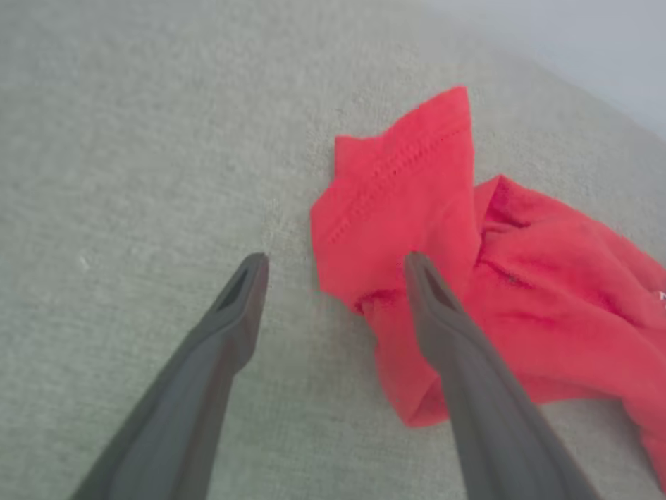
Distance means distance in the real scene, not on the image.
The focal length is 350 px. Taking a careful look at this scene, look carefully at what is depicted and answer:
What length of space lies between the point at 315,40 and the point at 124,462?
224 millimetres

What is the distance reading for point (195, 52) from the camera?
17.8 centimetres

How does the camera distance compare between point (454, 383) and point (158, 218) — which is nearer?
point (454, 383)

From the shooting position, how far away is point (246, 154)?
0.17 metres

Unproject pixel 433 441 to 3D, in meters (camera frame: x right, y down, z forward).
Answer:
(0.042, 0.082, 0.148)

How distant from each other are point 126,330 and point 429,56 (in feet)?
0.81

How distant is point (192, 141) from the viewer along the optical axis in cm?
16.0

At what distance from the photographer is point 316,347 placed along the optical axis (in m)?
0.15

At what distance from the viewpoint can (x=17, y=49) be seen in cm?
15.4

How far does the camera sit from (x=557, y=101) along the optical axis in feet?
0.89

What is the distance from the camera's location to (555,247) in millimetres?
133

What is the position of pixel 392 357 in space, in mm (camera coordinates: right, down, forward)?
(21, 38, 124)

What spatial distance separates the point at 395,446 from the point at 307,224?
101 mm

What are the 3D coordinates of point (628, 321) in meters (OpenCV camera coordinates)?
(0.126, 0.031, 0.141)

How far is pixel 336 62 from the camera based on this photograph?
0.677ft

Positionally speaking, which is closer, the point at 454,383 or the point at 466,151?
the point at 454,383

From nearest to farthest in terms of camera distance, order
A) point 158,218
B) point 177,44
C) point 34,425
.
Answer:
point 34,425
point 158,218
point 177,44

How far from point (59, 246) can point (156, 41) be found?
0.375 ft

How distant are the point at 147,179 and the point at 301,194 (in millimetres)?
66

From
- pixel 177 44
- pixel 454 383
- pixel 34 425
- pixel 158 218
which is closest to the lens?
pixel 454 383

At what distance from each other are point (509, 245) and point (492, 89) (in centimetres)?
17.1

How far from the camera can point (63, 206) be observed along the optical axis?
13.7 centimetres
